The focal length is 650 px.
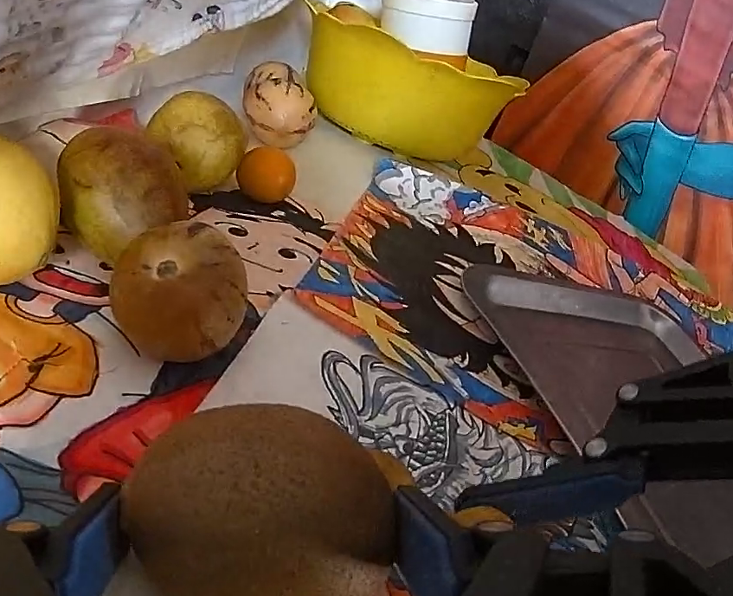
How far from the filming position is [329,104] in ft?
1.736

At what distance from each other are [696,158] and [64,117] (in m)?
0.883

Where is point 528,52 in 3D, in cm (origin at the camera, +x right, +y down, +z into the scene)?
(24.1, -35.0, 85.7)

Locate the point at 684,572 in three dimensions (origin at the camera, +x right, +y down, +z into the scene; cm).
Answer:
(5.0, 3.9, 8.2)

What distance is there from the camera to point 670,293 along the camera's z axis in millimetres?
467

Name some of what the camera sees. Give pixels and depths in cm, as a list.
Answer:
- metal tray [583, 348]: 36.9 cm
- pale striped fruit [280, 106]: 43.6 cm
- yellow bowl [406, 97]: 50.1 cm
- greenish fruit [198, 140]: 30.9 cm
- fuzzy brown kiwi [254, 521]: 12.2 cm

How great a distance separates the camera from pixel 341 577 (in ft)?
0.417

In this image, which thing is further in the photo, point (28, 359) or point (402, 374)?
point (402, 374)

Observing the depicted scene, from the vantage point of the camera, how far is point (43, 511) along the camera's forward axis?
14.1 centimetres

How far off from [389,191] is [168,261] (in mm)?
285

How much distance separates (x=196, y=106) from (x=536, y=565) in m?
0.285

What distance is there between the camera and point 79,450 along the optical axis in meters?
0.165

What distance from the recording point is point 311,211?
37.6cm

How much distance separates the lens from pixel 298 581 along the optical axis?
0.123 m

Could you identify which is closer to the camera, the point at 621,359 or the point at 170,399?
the point at 170,399

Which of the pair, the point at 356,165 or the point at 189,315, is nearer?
the point at 189,315

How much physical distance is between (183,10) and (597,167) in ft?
2.416

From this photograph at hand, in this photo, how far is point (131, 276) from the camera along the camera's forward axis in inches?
7.87
